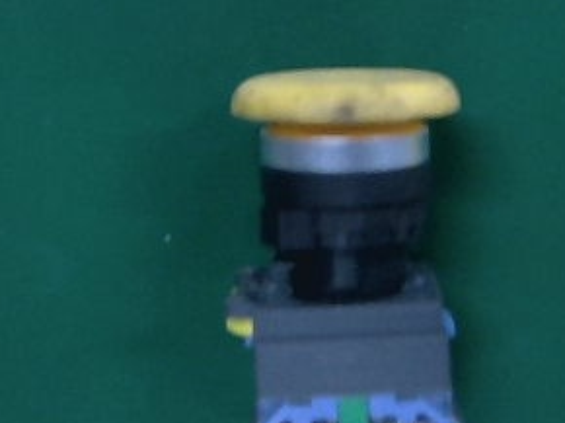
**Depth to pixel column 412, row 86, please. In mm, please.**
144 mm

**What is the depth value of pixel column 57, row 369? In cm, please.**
17.7 cm

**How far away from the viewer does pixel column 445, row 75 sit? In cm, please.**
16.5 cm

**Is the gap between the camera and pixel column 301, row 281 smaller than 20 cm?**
Yes

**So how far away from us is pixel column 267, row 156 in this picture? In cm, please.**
14.6 cm

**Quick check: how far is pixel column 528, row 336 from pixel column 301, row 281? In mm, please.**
52 mm

